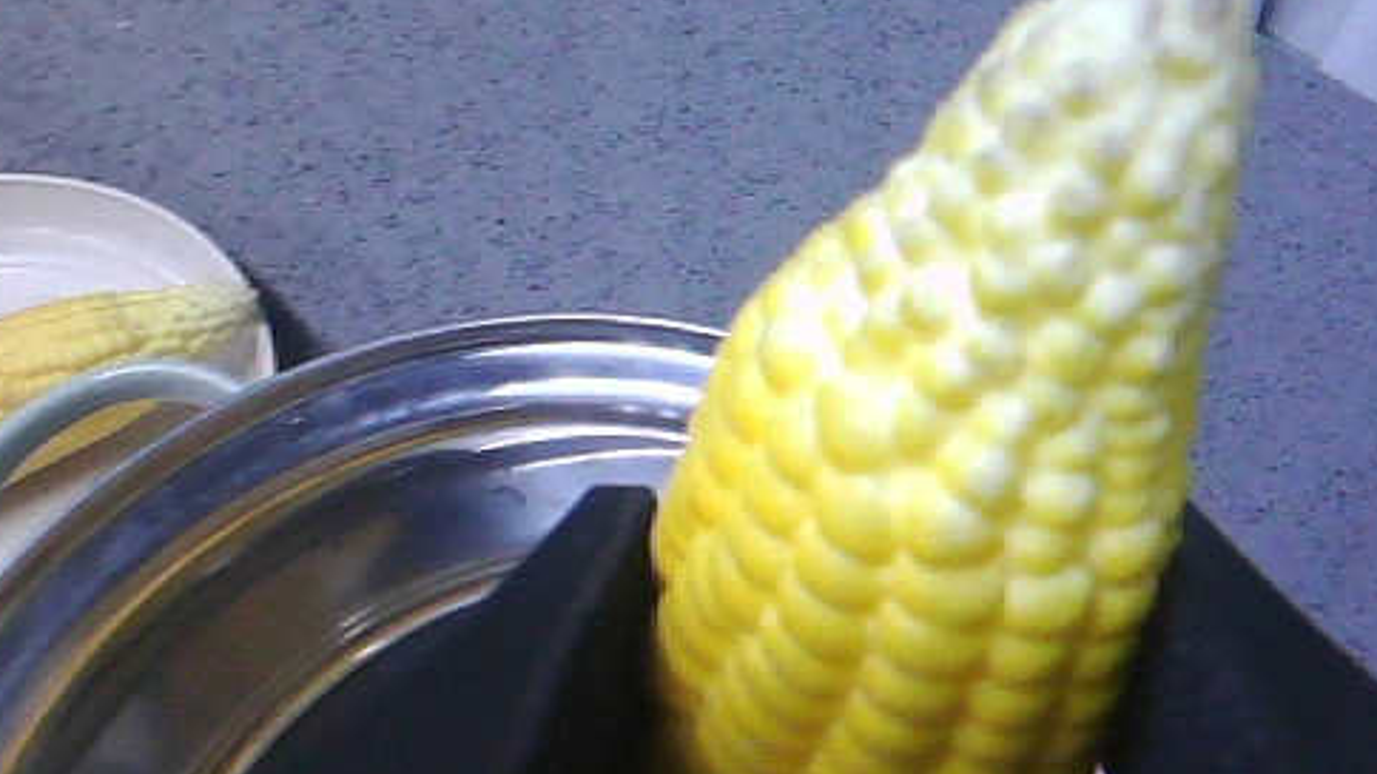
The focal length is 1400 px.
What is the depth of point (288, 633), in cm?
32.0
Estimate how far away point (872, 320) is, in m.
0.096
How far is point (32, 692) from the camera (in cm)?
26.5
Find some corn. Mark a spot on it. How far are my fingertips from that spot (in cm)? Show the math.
Where the fingertips would meet: pixel (894, 588), depth ~ 12.0 cm
Corn: pixel (920, 525), depth ~ 9.3 cm
Forward = object depth - fingertip depth = 9.3 - 12.0 = -2.7 cm
Right of the fingertips ~ 0.2 cm
Down from the fingertips ~ -1.1 cm
Distance = sqrt(forward**2 + right**2 + down**2) = sqrt((-2.7)**2 + 0.2**2 + (-1.1)**2) = 2.9 cm
